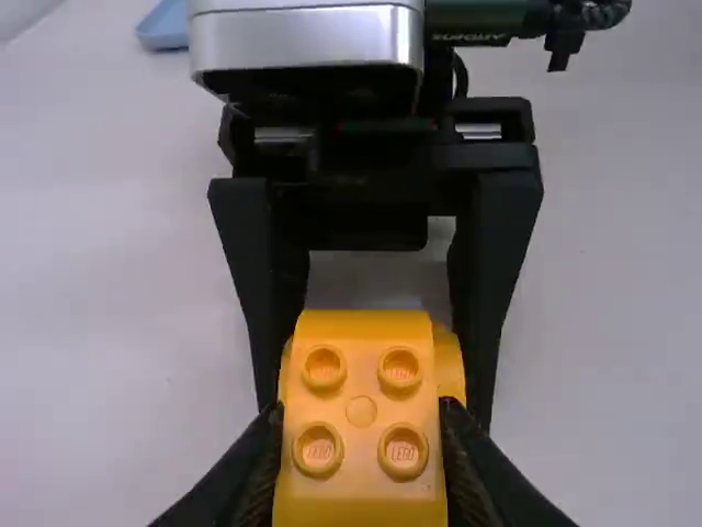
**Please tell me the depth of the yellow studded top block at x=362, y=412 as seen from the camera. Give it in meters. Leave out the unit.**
0.087

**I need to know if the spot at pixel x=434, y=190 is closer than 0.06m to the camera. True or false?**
False.

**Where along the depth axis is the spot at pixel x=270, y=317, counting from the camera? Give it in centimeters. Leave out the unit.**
13.1

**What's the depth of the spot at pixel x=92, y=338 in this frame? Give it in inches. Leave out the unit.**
7.2

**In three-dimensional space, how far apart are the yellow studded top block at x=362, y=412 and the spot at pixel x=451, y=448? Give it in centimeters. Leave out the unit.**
2.0

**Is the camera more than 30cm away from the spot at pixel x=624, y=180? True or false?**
False.

